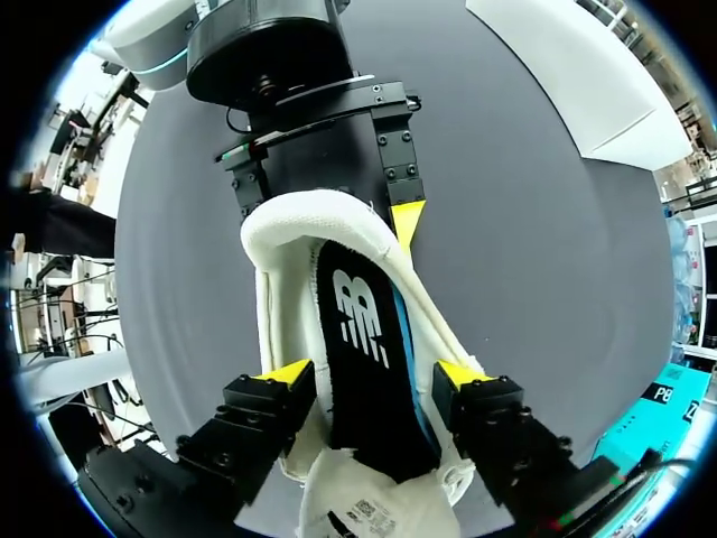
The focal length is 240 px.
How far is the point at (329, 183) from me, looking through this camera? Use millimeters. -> About 181 millimeters.
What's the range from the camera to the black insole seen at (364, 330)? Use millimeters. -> About 129 millimeters.
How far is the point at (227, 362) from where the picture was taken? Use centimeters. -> About 18.2 centimeters.
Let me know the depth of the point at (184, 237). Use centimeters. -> About 18.7 centimeters.
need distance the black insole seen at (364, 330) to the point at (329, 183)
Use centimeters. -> About 12.3 centimeters.
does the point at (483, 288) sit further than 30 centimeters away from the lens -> No.
